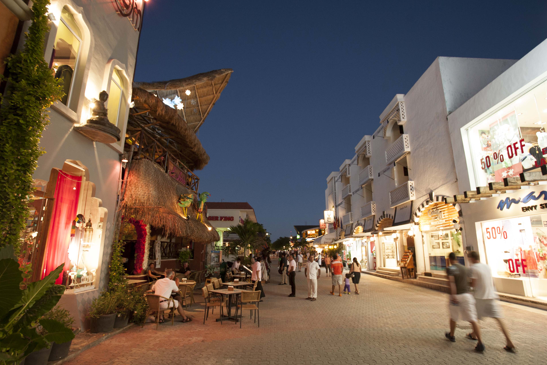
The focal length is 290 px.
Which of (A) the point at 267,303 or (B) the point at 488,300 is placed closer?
(B) the point at 488,300

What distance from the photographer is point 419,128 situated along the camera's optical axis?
16.1 metres

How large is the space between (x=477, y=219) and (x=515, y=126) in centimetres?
358

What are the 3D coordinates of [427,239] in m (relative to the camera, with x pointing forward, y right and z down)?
(15.78, 8.50, 3.12)

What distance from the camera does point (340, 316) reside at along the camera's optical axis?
27.2 feet

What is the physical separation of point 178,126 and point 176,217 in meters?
3.47

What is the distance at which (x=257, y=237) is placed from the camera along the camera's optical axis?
2167cm

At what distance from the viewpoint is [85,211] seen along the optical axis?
767 centimetres

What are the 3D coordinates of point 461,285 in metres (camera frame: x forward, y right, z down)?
(5.46, 3.60, 1.97)

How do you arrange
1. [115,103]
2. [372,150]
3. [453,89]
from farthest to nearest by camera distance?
[372,150] > [453,89] > [115,103]

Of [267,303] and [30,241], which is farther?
[267,303]

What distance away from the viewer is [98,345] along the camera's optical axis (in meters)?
5.75

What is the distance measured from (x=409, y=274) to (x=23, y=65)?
60.5 feet

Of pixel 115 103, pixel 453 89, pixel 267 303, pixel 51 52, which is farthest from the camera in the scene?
pixel 453 89

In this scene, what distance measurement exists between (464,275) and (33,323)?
660 cm

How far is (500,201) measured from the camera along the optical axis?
10.0m

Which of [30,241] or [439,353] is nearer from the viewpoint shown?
[439,353]

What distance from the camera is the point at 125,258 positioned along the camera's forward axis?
27.4 feet

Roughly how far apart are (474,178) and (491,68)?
20.7ft

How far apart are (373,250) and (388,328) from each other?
1879 centimetres

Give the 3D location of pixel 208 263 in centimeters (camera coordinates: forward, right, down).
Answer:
(1989, -437, 549)

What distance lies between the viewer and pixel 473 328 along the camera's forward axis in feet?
17.6

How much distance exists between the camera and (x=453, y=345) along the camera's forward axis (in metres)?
5.38
